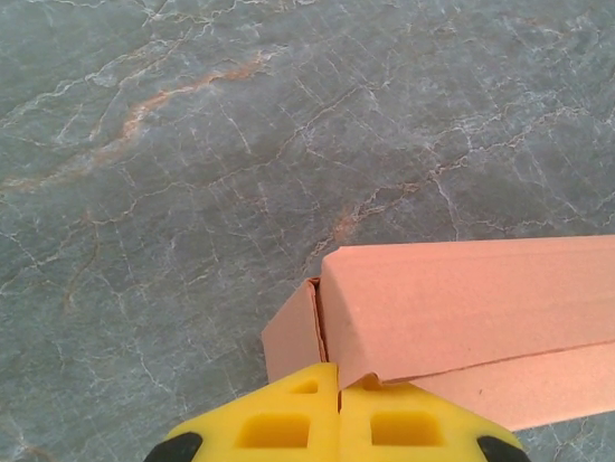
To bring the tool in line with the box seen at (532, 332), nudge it right.
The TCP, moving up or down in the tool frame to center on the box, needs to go 1.2cm up.
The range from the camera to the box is 9.2cm.
